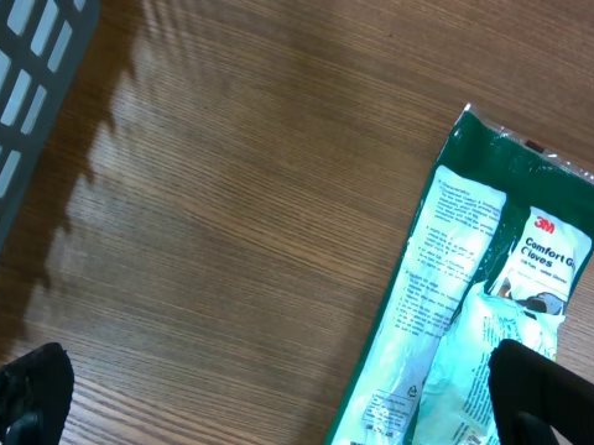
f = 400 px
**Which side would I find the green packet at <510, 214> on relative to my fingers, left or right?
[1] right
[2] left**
[1]

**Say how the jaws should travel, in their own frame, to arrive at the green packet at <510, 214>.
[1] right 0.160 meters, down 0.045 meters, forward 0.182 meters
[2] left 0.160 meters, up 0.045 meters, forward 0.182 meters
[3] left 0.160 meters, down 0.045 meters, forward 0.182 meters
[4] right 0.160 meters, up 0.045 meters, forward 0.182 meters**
[1]

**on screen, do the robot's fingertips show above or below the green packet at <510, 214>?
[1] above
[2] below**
[2]

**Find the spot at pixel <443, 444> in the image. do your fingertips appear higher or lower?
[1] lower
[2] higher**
[2]

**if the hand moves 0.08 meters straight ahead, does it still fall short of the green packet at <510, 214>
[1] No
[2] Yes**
[2]

